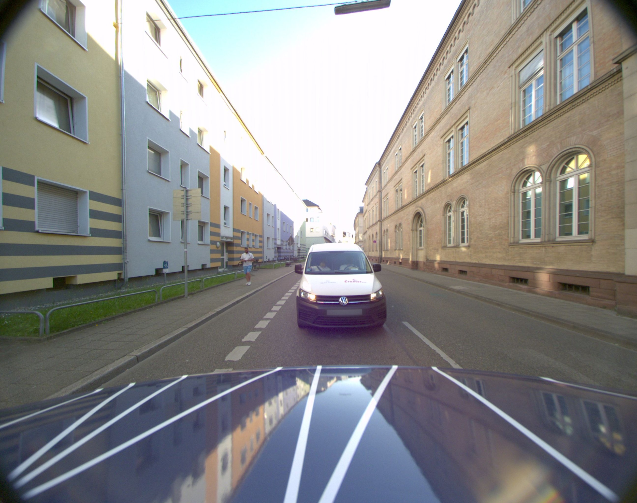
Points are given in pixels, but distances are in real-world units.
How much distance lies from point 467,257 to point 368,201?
30.2 metres

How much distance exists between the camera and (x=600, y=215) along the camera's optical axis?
5842mm

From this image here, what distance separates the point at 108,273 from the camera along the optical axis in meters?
7.33

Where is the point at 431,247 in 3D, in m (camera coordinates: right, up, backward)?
(7.87, 0.48, -15.69)

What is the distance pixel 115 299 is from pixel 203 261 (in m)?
6.31

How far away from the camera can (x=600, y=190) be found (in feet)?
19.2

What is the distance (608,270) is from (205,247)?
1578 cm

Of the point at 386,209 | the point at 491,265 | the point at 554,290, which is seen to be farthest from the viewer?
the point at 386,209

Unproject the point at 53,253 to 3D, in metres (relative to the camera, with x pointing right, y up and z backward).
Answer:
(-6.95, 0.01, -5.85)

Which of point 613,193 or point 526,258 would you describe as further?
point 526,258

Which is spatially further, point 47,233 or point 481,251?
point 481,251

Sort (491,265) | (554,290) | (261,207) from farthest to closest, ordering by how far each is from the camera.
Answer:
1. (261,207)
2. (491,265)
3. (554,290)

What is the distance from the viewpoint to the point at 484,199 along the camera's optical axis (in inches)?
403

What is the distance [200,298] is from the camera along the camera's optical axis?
782 centimetres

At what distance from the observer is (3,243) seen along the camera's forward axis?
493 cm

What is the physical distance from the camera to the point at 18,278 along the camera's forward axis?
5.14 m

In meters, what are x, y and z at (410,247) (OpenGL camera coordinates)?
(8.08, 0.59, -19.98)

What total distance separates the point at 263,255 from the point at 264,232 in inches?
96.0

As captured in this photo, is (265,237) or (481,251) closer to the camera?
(481,251)

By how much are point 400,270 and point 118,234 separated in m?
17.9

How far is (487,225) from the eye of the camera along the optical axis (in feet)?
33.0

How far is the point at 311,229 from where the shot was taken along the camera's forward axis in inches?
2723

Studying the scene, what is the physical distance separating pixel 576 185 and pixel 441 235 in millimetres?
7801
